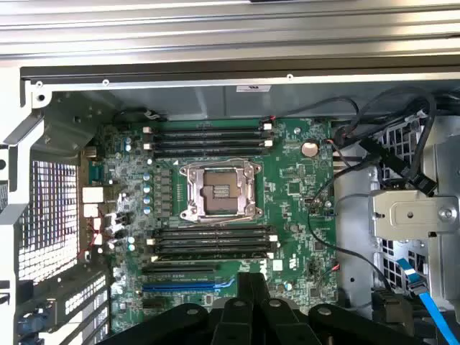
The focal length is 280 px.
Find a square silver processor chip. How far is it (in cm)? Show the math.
Location: (221, 187)
Edge pixels: (188, 191), (255, 190)
Size in pixels = √((255 - 188)² + (191 - 190)²) = 67 px
Physical size ≈ 8.3 cm
Depth = focal length × physical size / size in pixels = 280 × 8.3 / 67 = 34.7 cm
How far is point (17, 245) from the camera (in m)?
0.209
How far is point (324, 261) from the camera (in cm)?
35.3
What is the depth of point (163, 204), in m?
0.351
